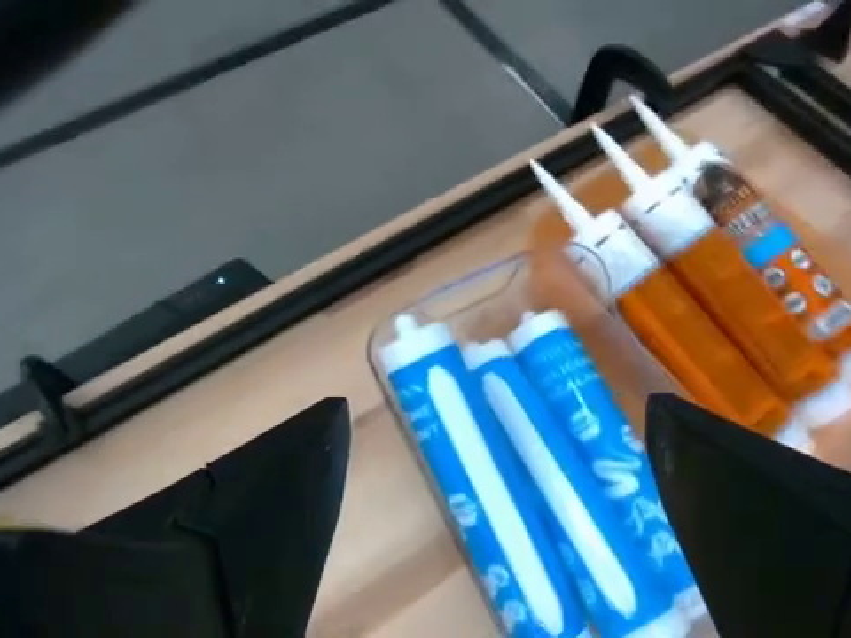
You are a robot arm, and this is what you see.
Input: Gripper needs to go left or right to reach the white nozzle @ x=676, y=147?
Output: The answer is right.
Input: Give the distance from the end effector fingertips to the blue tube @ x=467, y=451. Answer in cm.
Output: roughly 23.1cm
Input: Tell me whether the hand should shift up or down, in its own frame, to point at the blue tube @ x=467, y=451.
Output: It's down.
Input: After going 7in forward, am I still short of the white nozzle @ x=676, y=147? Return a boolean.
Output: True
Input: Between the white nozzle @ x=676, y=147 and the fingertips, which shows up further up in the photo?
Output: In the photo, the white nozzle @ x=676, y=147 appears further up.
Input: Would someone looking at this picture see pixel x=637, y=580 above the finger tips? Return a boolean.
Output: False.
